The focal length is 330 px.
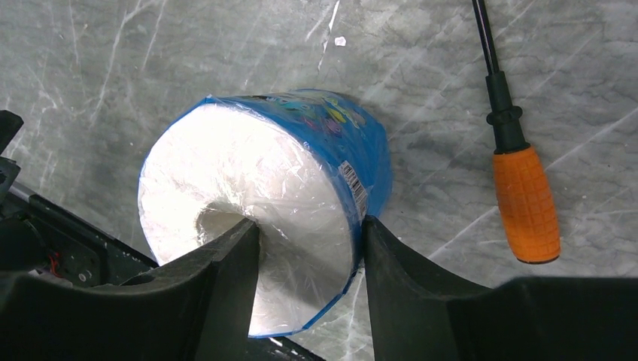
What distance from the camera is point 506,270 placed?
0.211 meters

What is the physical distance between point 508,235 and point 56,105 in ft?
1.290

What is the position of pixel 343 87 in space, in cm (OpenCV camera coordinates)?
(1.2, -5.8, 20.8)

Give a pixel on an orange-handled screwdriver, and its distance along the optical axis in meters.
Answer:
[527, 203], 0.170 meters

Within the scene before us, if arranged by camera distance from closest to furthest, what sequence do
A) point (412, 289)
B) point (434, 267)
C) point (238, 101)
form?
point (412, 289) < point (434, 267) < point (238, 101)

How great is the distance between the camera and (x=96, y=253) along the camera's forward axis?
13.69 inches

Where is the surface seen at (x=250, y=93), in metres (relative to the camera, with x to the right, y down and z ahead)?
(-0.053, -0.061, 0.232)

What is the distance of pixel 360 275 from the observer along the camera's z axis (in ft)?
0.823

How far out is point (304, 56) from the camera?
0.210 meters

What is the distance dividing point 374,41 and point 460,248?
0.144 m

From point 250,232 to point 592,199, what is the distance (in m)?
0.188

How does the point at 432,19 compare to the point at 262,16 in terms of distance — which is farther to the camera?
the point at 262,16

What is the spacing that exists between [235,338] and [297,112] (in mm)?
85

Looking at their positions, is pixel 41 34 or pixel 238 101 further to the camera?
pixel 41 34

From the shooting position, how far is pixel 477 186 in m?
0.200

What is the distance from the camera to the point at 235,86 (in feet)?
0.768

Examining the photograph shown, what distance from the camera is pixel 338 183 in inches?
4.70

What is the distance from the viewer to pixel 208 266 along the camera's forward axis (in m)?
0.084
